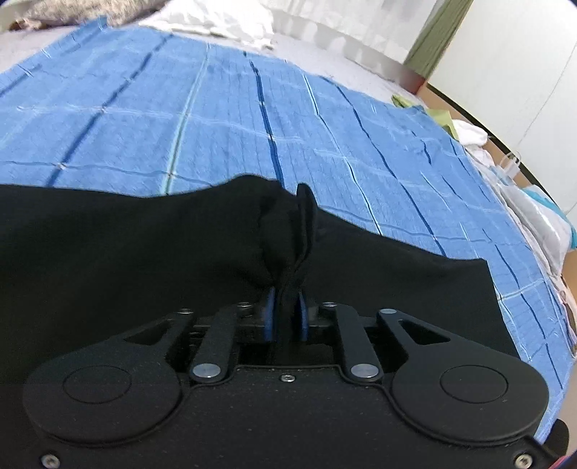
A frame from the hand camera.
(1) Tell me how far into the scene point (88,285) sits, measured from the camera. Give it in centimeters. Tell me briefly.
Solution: Around 11.2cm.
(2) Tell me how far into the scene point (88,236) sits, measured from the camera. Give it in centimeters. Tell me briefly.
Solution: Around 12.5cm.
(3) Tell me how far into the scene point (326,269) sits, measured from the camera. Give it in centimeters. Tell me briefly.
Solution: Around 19.0cm.
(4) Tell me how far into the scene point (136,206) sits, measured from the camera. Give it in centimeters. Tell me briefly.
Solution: Around 15.3cm.
